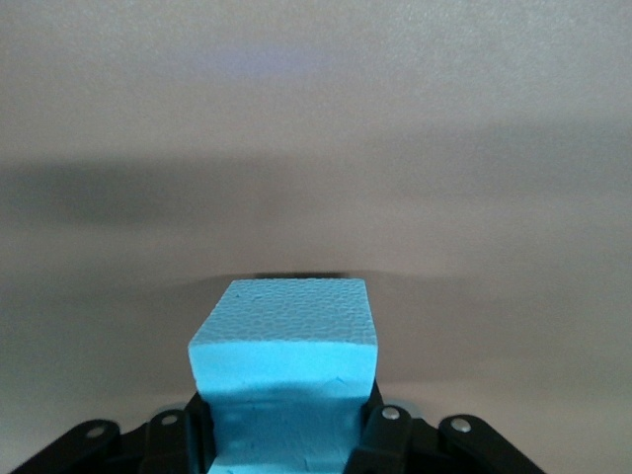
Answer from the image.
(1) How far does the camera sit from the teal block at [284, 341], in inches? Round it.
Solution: Close to 4 inches.
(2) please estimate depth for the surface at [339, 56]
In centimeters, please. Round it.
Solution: I'd estimate 15 centimeters.
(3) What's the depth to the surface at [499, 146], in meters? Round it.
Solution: Close to 0.16 meters.
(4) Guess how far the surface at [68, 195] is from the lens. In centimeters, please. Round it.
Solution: Maybe 17 centimeters.
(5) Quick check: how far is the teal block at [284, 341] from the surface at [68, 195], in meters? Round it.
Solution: I get 0.13 meters.
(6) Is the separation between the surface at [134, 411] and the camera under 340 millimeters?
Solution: Yes.
